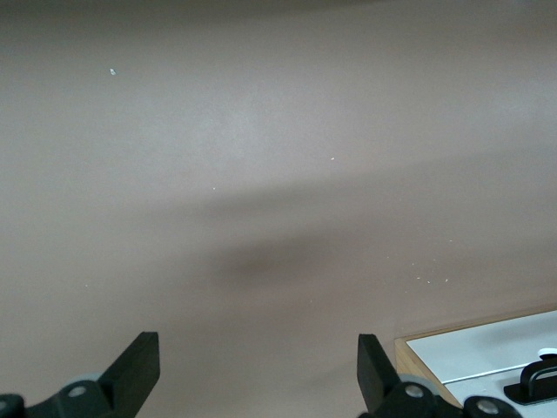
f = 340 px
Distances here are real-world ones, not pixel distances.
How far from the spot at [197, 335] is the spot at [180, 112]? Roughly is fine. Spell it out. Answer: Thirty-one centimetres
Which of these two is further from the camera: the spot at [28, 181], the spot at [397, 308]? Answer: The spot at [397, 308]
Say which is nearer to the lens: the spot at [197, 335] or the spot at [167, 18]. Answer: The spot at [167, 18]
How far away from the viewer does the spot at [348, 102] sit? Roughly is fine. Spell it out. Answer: Forty-five centimetres
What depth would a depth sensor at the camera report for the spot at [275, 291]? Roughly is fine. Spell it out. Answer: Forty-nine centimetres
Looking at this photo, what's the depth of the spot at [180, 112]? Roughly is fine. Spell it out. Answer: Forty-three centimetres
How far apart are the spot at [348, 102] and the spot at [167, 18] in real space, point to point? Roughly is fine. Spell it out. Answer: Twenty-five centimetres
